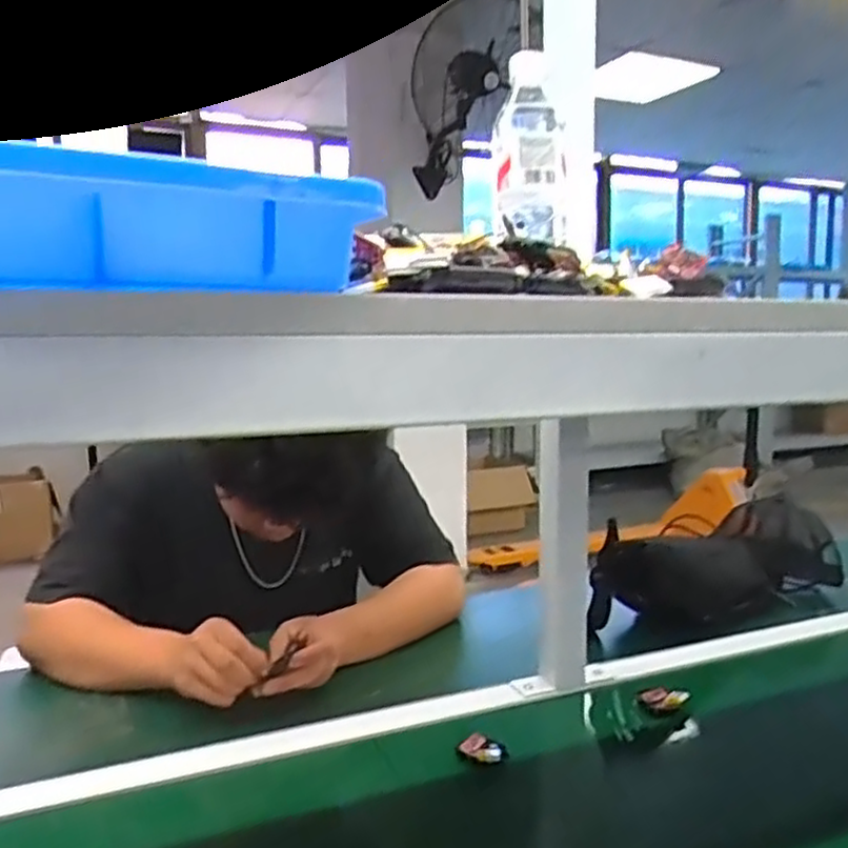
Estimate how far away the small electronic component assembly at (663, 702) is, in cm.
84.8
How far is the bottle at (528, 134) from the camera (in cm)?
68.6
